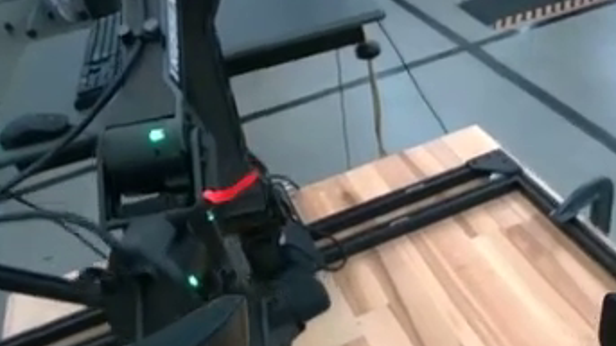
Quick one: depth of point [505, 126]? Maybe 248.9 centimeters.
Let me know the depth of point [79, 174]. 278.3 centimeters from the camera.
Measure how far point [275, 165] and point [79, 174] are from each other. Somewhere around 91.8 centimeters.
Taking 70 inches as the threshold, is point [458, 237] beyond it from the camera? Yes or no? no
